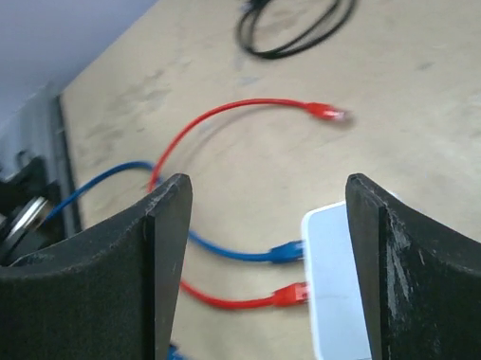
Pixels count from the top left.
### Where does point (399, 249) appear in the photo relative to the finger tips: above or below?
In the photo, point (399, 249) is below the finger tips.

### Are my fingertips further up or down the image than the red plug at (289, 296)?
The fingertips are further up in the image.

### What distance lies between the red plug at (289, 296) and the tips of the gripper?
The fingertips are 6 inches from the red plug at (289, 296).

